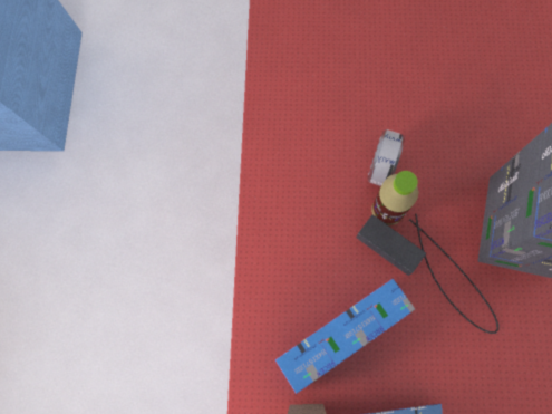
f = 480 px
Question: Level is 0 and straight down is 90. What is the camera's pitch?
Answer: ~74°

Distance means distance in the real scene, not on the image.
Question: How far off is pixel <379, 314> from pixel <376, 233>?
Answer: ~13.1 centimeters

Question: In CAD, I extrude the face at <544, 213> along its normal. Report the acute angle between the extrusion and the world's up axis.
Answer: ~90°

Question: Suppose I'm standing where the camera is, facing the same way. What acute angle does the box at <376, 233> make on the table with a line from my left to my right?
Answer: ~38°

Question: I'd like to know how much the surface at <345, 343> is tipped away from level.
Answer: ~0°

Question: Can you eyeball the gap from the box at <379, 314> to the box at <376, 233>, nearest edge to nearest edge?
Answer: ~3.3 centimeters

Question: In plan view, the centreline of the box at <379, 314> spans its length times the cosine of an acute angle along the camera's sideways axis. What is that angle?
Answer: ~33°

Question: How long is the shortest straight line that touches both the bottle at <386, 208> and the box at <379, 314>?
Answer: ~9.4 centimeters

